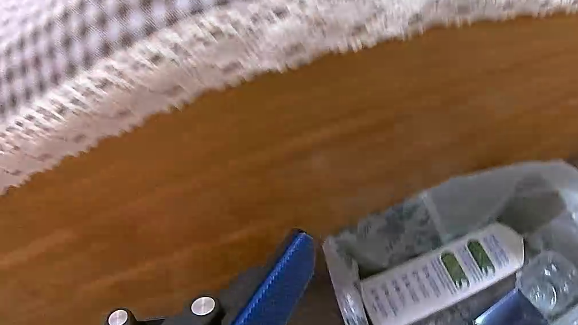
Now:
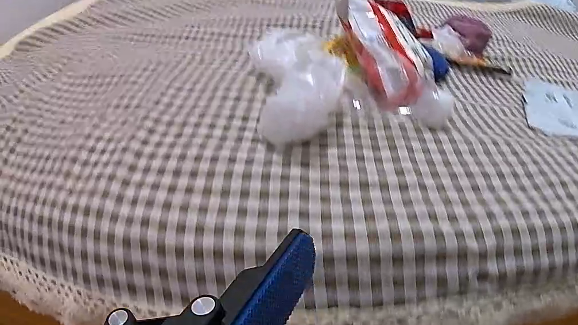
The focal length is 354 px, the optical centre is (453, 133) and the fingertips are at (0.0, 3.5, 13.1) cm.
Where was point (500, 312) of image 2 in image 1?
out of view
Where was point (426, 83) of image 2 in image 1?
out of view
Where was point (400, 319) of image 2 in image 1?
[279, 9]
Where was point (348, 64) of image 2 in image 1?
out of view
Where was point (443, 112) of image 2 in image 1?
out of view
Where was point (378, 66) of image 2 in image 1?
out of view
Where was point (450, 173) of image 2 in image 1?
out of view
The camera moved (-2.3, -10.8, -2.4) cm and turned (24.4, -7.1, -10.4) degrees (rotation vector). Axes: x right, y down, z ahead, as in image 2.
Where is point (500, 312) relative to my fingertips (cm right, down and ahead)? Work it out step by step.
In image 1: out of view, so can't triangulate
Estimated depth ≈ 20.1 cm
Right of the camera ≈ 3.0 cm
Down from the camera ≈ 11.2 cm
From the fingertips = (right, down, depth) − fingertips = (3.0, 11.2, 20.1) − (0.0, 3.5, 13.1) = (3.0, 7.7, 7.0) cm
Between the fingers? no
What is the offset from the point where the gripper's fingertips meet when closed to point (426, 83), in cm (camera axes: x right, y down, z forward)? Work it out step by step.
In image 1: out of view, so can't triangulate
Estimated depth ≈ 33.4 cm
Right of the camera = (x − centre x) × depth / focal length = (426 − 453) × 33.4 / 354 = -2.5 cm
Down from the camera = (y − centre y) × depth / focal length = (83 − 133) × 33.4 / 354 = -4.7 cm
From the fingertips = (right, down, depth) − fingertips = (-2.5, -4.7, 33.4) − (0.0, 3.5, 13.1) = (-2.5, -8.2, 20.3) cm
Between the fingers? no
